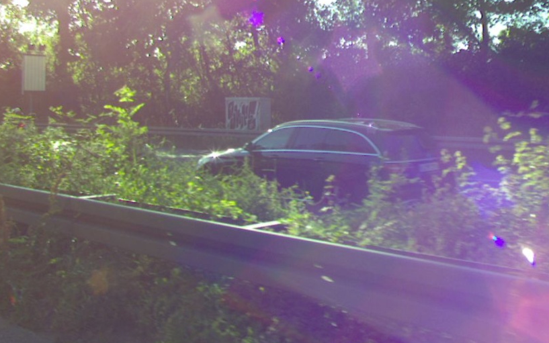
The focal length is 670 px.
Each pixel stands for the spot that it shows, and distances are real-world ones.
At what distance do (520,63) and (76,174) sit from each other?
16053 millimetres

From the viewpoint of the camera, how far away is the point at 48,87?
42.9 metres

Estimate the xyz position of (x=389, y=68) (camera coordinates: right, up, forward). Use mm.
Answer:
(4423, 3844, 25286)

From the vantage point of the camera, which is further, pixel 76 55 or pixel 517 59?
pixel 76 55

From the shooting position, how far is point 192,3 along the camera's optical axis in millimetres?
28698

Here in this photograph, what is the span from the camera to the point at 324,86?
26.6 metres

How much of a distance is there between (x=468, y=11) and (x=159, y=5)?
42.2 ft

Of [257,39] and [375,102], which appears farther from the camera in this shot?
[257,39]

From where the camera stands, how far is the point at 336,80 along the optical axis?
83.7 ft

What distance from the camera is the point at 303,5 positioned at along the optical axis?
28099mm

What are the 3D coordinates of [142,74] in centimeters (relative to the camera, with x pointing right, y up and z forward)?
(-753, 545, 3903)

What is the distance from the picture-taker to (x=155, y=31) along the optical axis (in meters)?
27.7

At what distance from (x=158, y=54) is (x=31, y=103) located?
14926 millimetres

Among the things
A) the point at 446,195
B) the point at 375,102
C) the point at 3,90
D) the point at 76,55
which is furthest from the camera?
the point at 3,90

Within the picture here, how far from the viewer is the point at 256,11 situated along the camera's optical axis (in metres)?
26.4

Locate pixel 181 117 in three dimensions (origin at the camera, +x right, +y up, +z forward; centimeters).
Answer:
(-487, 285, 3601)

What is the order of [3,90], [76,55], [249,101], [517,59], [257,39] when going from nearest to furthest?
1. [517,59]
2. [249,101]
3. [257,39]
4. [76,55]
5. [3,90]

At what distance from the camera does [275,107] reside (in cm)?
2826

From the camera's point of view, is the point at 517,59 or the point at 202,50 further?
the point at 202,50

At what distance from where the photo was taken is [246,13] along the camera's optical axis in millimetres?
25459

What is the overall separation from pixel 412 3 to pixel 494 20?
109 inches

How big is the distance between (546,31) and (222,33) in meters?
14.3

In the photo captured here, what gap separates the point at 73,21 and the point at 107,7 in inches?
224
